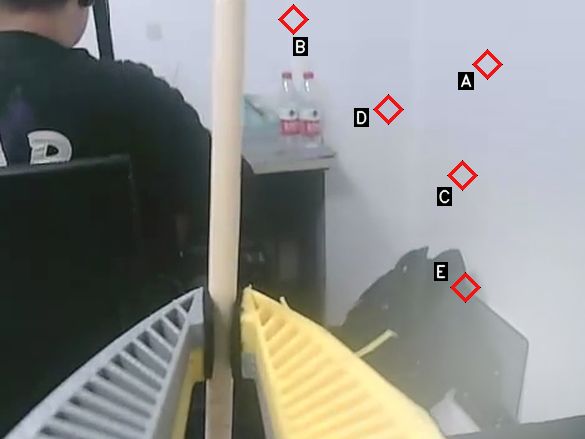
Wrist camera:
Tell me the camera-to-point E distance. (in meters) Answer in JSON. {"answer_m": 1.23}
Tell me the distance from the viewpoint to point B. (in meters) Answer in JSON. {"answer_m": 1.63}
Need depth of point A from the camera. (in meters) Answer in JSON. {"answer_m": 1.10}
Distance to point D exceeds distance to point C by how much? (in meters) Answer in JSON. {"answer_m": 0.26}
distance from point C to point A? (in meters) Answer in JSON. {"answer_m": 0.23}
